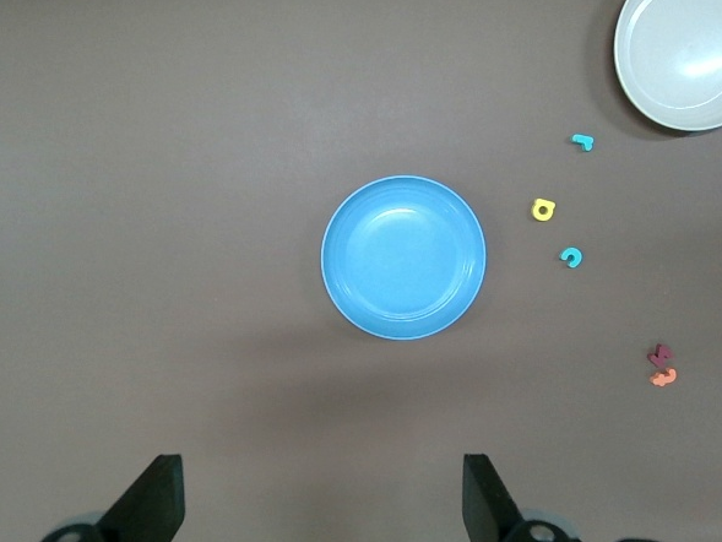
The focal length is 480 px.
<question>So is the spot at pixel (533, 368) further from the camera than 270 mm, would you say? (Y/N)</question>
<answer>Y</answer>
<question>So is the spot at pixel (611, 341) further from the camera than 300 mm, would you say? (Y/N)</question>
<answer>Y</answer>
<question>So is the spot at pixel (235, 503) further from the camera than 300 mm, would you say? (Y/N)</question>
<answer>Y</answer>
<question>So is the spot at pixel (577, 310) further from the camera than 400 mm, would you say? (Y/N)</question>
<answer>Y</answer>
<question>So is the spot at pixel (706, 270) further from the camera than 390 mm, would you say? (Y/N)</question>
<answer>Y</answer>
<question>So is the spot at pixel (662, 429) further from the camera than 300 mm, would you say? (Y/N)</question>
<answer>Y</answer>
